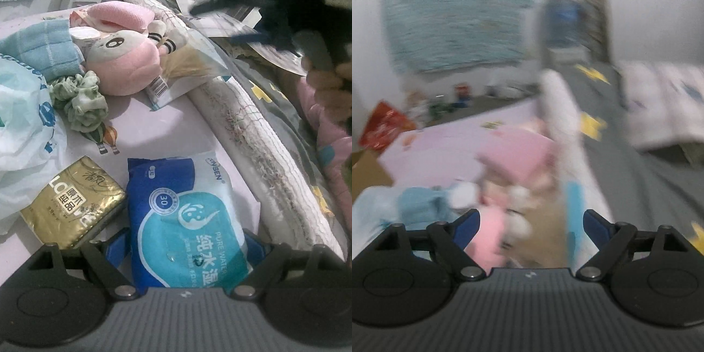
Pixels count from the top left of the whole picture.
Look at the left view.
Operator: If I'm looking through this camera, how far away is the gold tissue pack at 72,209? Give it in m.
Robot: Approximately 0.127 meters
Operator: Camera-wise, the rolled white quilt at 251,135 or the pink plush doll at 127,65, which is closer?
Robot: The pink plush doll
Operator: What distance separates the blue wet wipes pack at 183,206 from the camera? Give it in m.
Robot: Approximately 0.122 meters
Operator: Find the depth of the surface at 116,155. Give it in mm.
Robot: Approximately 197 millimeters
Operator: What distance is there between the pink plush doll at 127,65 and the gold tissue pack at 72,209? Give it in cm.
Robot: Approximately 15.5 centimeters
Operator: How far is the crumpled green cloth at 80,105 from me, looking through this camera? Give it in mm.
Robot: Approximately 160 millimeters
